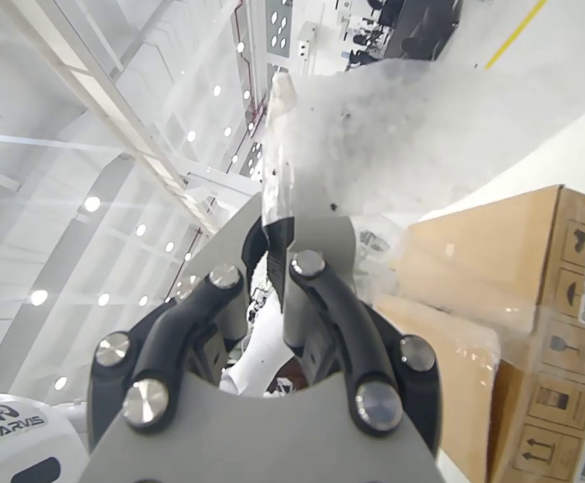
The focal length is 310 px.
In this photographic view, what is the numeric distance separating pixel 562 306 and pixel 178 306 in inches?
11.29

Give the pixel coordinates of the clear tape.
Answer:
(323, 155)

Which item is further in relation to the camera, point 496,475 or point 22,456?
point 22,456

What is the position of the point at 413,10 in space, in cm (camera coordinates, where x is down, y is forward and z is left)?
(-264.9, 317.9, -141.5)

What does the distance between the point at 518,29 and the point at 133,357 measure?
2953 mm

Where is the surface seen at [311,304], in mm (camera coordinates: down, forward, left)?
(17, 86, -4)

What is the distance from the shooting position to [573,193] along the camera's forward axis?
24.3cm

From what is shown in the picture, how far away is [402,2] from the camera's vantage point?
10.741 ft

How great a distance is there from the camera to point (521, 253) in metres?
0.27

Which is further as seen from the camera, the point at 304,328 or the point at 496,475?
the point at 496,475

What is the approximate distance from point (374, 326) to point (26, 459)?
0.42 metres

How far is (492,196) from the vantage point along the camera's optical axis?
60.6cm

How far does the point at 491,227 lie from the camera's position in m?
0.32

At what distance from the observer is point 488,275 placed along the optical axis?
30.7 centimetres

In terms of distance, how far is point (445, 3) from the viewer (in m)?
3.03

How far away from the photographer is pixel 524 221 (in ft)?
0.90

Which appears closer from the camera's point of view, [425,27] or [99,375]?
[99,375]

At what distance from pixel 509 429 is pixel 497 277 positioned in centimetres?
12.1
